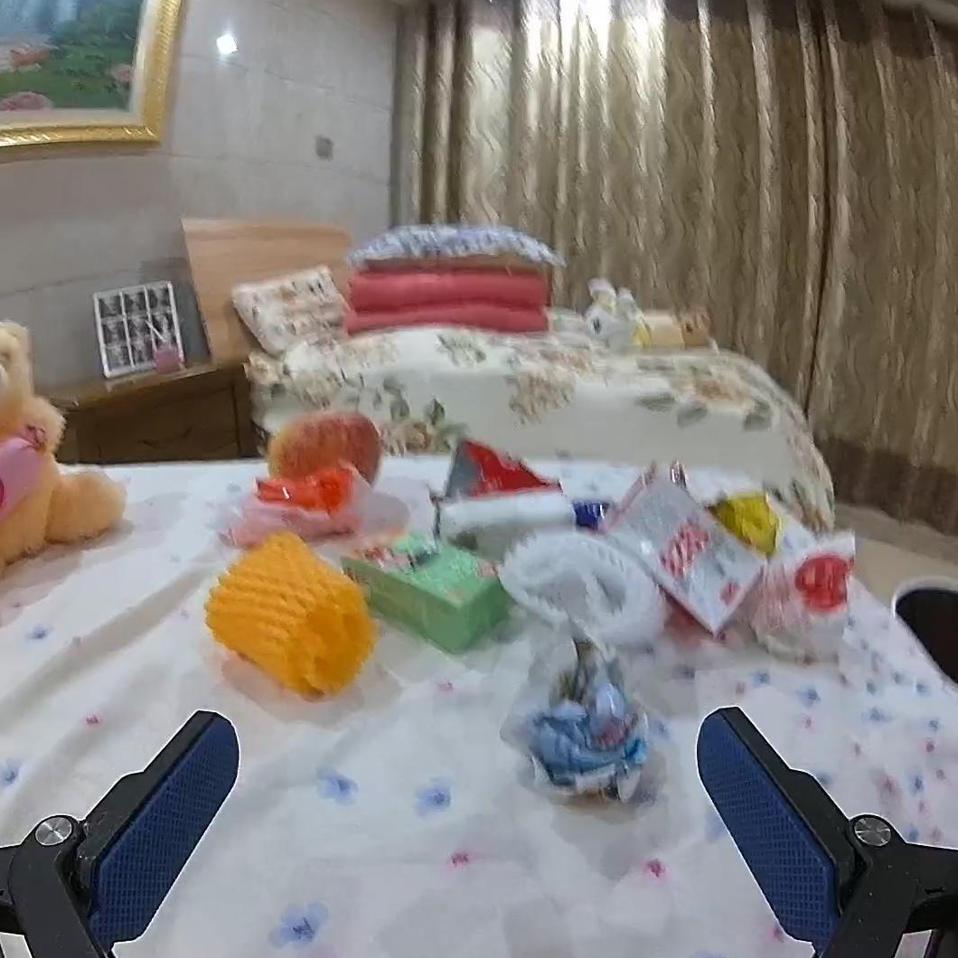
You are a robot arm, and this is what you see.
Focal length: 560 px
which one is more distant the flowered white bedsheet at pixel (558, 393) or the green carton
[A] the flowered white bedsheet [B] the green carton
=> A
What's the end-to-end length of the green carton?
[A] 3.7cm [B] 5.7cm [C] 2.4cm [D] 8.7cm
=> D
